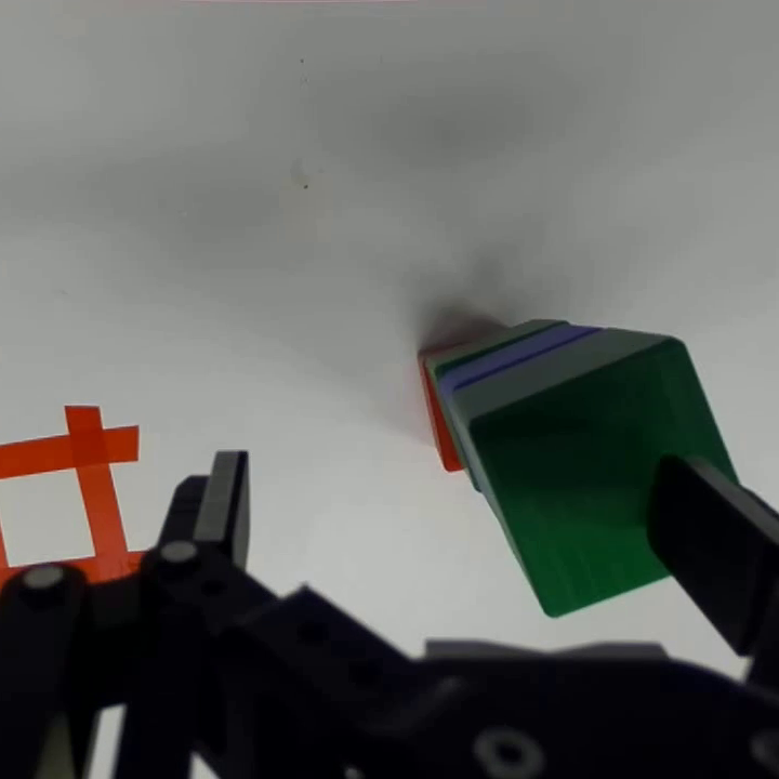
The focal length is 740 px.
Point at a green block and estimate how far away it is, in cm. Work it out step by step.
Pixel: (570, 423)
Edge pixels: (493, 510), (713, 421)
Apparent span = √((713 - 493)² + (510 - 421)²) = 237 px
Real span ≈ 5.0 cm
Depth = focal length × real span / apparent span = 740 × 5.0 / 237 = 15.6 cm
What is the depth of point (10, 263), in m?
0.38
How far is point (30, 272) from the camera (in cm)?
37.5
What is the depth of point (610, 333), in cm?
19.0
